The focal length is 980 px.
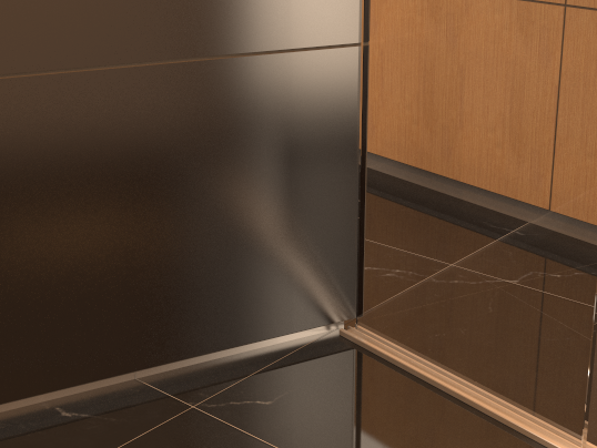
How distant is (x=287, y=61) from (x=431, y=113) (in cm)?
43

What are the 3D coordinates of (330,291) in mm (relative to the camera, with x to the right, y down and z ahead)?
(99, 207, 3073)

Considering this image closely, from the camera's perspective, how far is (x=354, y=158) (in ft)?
9.72

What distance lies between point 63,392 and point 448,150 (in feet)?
4.15

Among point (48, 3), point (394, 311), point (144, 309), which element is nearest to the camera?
point (48, 3)

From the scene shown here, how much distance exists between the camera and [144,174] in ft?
8.73

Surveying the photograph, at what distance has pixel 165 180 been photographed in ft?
8.84

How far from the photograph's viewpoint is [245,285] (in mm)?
2922

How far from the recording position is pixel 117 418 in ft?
8.89

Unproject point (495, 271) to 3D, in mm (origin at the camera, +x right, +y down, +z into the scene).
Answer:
(526, 125, 2621)

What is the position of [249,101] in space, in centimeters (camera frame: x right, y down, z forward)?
(-14, -34, 274)

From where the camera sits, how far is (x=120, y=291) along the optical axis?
8.98 ft

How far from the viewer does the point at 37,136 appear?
98.1 inches

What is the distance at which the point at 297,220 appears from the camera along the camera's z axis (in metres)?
2.94

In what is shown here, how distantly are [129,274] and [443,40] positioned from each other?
106 cm

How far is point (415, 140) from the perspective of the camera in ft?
9.03

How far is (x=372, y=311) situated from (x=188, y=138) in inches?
32.6

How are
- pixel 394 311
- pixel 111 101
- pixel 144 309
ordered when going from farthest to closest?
pixel 394 311
pixel 144 309
pixel 111 101

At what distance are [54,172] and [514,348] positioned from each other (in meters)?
1.29

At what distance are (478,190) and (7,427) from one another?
1398 millimetres

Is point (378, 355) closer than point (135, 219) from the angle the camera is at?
No

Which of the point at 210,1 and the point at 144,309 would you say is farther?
the point at 144,309

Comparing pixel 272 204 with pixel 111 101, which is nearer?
pixel 111 101
